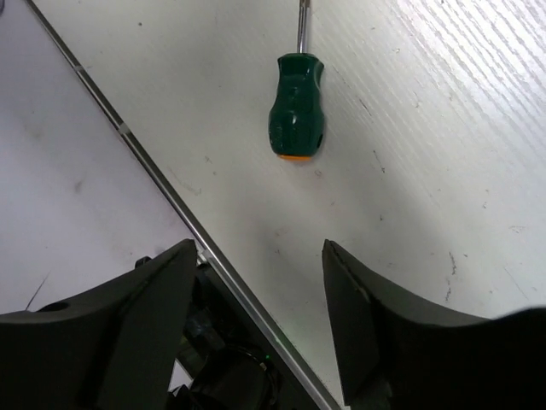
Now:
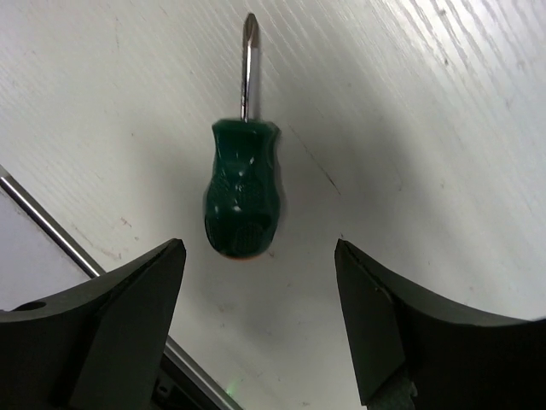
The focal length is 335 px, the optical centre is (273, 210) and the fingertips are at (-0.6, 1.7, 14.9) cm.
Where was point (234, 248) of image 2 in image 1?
[289, 146]
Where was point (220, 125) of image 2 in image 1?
[283, 56]
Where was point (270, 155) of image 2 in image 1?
[318, 80]
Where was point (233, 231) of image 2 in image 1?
[288, 130]
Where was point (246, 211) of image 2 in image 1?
[298, 115]
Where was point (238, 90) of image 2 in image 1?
[295, 38]
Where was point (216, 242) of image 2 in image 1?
[276, 143]
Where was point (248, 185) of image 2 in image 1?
[300, 97]
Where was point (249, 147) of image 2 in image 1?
[302, 69]
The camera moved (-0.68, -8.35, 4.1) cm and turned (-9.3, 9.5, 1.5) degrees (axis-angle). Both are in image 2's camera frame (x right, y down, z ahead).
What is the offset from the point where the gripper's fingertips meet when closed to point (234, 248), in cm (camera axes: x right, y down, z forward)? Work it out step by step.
Match in image 1: (289, 146)
Lens distortion: small
Corrected for the turn = (289, 146) rotated by (9.3, -9.5, -1.5) degrees = (230, 87)
Parallax in y = 87 - 248 = -161 px
Pixels from centre = 87 - 210 = -123 px
Depth = (focal length * move down - pixels from centre * move ahead) / parallax = (335 * (-8.35) - (-123) * 4.1) / (-161) = (-2797.25 - (-504.3)) / (-161) = -2292.95 / (-161) = 14.2 cm
Right of the camera = (x - centre x) * depth / focal length = (234 - 273) * 14.2 / 335 = -1.7 cm
Down from the camera = (y - centre y) * depth / focal length = (248 - 210) * 14.2 / 335 = 1.6 cm
From the fingertips = (right, down, depth) - fingertips = (-1.7, 1.6, 14.2) - (-0.6, 1.7, 14.9) = (-1.1, -0.1, -0.7) cm
Is that point where the fingertips would close? yes
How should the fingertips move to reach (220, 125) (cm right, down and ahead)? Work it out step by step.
Match in image 1: (283, 56)
Lens distortion: small
Corrected for the turn = (283, 56) rotated by (9.3, -9.5, -1.5) degrees = (220, -18)
Parallax in y = -18 - 125 = -143 px
Pixels from centre = -18 - 210 = -228 px
Depth = (focal length * move down - pixels from centre * move ahead) / parallax = (335 * (-8.35) - (-228) * 4.1) / (-143) = (-2797.25 - (-934.8)) / (-143) = -1862.45 / (-143) = 13.0 cm
Right of the camera = (x - centre x) * depth / focal length = (220 - 273) * 13.0 / 335 = -2.1 cm
Down from the camera = (y - centre y) * depth / focal length = (125 - 210) * 13.0 / 335 = -3.3 cm
From the fingertips = (right, down, depth) - fingertips = (-2.1, -3.3, 13.0) - (-0.6, 1.7, 14.9) = (-1.5, -5.0, -1.9) cm
Is that point where the fingertips would close? no
